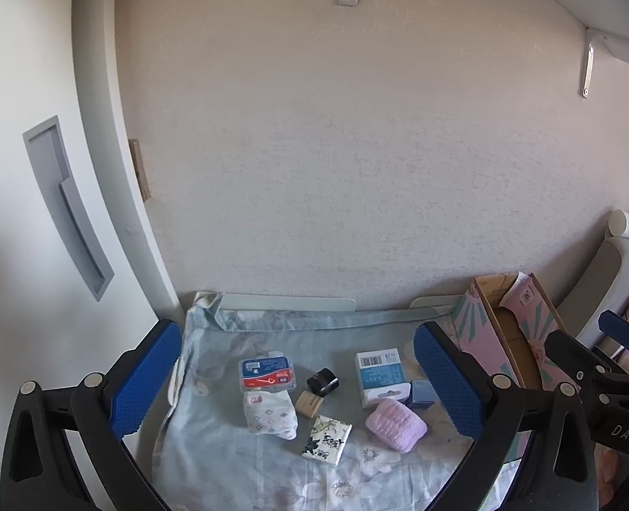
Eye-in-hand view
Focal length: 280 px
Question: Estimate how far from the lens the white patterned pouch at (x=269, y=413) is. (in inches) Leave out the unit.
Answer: 12.1

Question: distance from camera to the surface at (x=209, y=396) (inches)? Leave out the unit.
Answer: 12.5

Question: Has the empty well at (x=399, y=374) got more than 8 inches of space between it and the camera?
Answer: not in view

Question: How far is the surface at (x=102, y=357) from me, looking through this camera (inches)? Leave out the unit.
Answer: 9.4

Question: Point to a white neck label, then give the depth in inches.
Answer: not in frame

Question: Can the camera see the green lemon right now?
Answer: no

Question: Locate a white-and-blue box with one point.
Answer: (x=382, y=375)

